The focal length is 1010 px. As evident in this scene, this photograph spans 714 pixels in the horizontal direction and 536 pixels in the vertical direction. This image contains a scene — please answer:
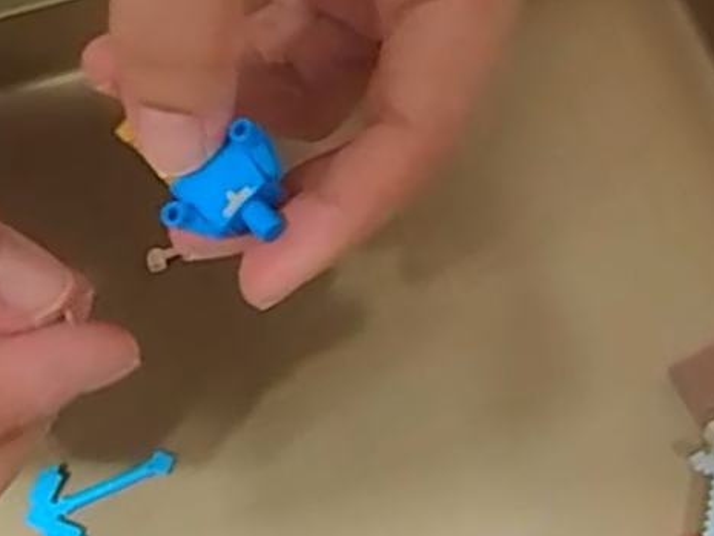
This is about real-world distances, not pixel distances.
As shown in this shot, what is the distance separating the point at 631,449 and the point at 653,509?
0.048ft

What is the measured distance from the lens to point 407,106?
0.167 m

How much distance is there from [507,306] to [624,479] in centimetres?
5.0

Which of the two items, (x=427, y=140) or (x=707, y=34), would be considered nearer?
(x=427, y=140)

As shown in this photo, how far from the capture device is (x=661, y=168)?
0.883 ft

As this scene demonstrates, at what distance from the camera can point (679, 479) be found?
0.229 meters

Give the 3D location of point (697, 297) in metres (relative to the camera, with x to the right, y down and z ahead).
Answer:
(0.085, 0.007, 0.246)

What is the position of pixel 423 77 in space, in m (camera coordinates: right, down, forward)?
(0.011, -0.031, 0.166)

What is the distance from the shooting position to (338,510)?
0.230 metres

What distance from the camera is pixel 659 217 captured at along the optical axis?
0.259 meters

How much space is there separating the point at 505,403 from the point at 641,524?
1.63 inches

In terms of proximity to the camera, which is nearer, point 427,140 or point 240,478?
point 427,140

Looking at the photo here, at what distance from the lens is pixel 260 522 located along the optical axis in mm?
229

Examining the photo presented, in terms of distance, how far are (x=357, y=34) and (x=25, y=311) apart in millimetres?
83

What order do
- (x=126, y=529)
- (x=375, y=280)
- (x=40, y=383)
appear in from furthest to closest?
(x=375, y=280) > (x=126, y=529) > (x=40, y=383)

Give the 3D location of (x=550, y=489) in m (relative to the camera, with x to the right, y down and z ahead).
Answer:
(0.045, 0.051, 0.229)

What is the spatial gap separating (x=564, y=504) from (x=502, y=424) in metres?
0.023

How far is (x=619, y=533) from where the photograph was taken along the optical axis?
225 millimetres

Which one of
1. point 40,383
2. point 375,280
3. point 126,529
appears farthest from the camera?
point 375,280

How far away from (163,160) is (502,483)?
0.364 feet

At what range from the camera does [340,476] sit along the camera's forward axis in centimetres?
23.3

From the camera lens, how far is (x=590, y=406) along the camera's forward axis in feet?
0.778

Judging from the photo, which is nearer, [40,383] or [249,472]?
[40,383]
